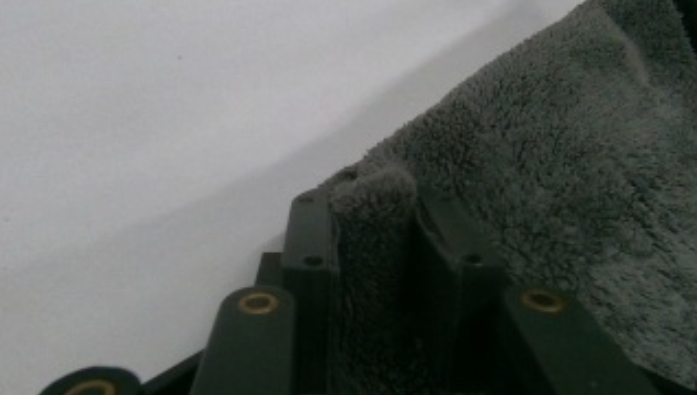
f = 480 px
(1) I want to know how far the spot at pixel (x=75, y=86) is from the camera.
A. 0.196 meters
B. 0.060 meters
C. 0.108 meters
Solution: C
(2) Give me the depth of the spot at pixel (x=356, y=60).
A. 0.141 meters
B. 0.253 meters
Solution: A
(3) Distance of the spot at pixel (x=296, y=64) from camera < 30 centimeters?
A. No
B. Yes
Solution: B
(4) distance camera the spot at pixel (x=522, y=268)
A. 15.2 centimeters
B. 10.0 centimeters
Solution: B
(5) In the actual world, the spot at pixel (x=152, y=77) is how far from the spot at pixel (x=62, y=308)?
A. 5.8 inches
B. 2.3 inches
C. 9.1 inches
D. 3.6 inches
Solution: B
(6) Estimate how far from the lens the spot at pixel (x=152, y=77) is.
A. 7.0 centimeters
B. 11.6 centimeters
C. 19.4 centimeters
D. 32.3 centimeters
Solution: B
